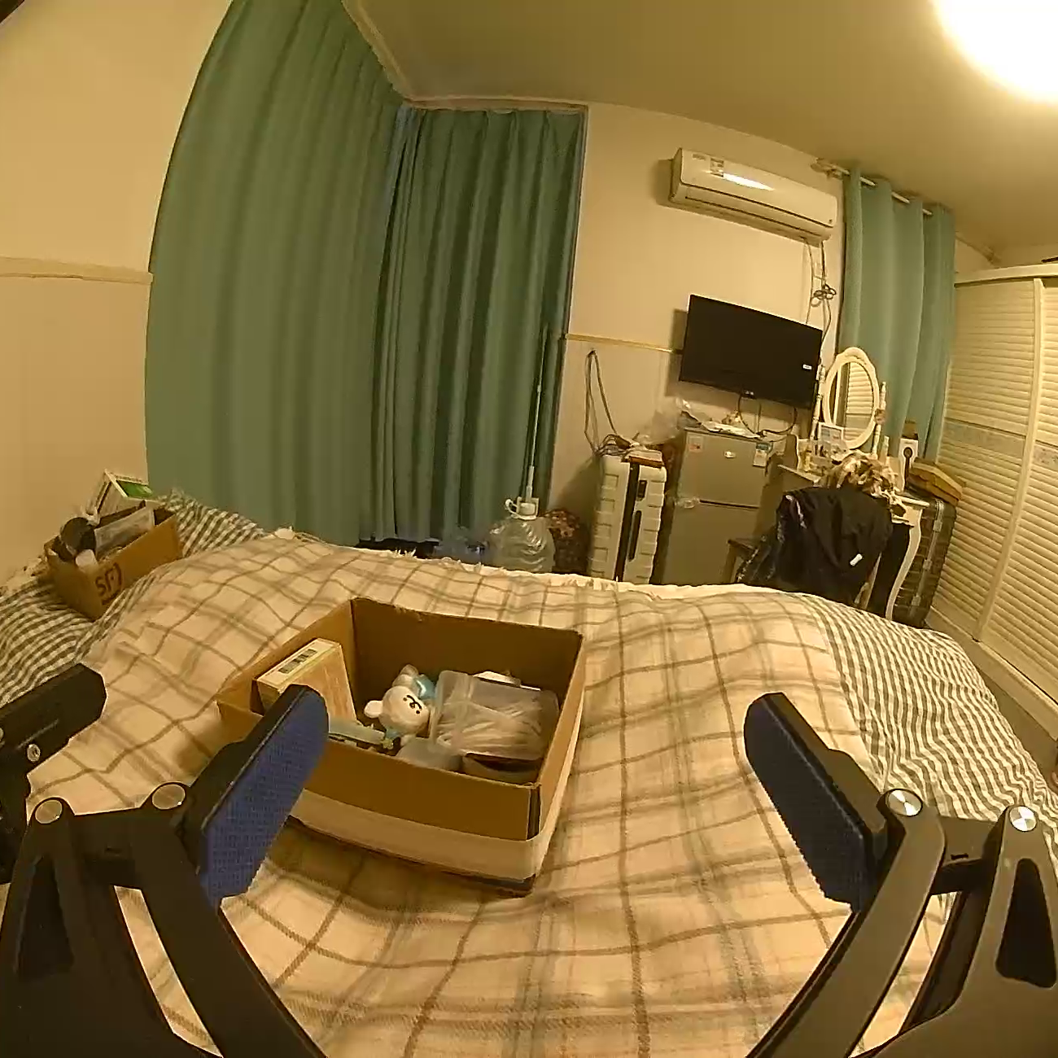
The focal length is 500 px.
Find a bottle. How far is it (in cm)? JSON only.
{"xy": [518, 541], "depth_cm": 190.5}
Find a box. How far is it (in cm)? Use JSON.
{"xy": [482, 828], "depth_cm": 24.3}
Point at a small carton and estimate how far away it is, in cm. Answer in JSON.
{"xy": [315, 666], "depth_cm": 33.5}
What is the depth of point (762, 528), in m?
2.120
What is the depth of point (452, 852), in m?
0.254
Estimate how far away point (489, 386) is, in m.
2.382
